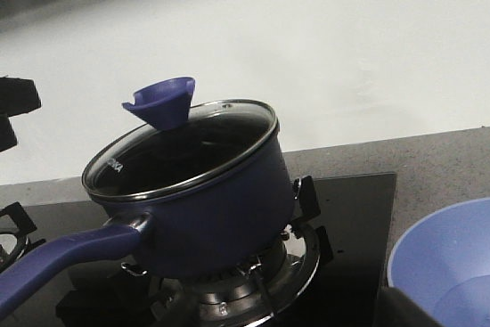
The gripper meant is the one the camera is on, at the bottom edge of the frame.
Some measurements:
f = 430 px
1. Please estimate the fingertips' distance from the light-blue bowl at pixel (485, 286). In mm, please.
261
2. left or right of the gripper, the long blue handle at pixel (63, 263)?
left
3. how far forward must the claw go to be level with the long blue handle at pixel (63, 263)
In mm, please.
130
